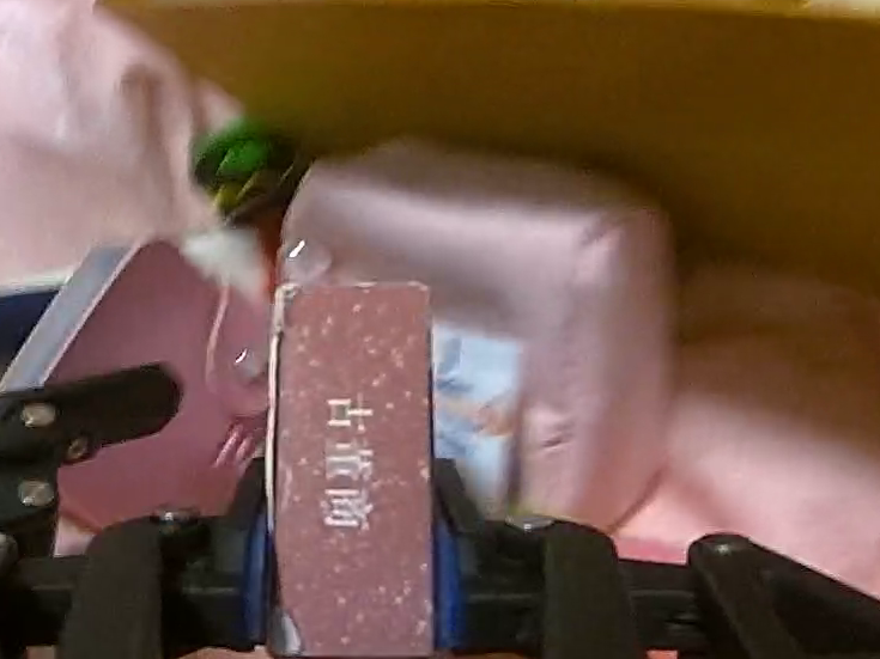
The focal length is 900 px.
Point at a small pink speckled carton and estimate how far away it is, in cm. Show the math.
Location: (357, 481)
Edge pixels: (269, 471), (430, 469)
Size in the image = √((430 - 269)² + (471 - 469)²) = 161 px
True size ≈ 2.0 cm
Depth = focal length · true size / size in the image = 900 · 2.0 / 161 = 11.2 cm
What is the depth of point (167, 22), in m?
0.212
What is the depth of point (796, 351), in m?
0.190
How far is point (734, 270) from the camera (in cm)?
20.8
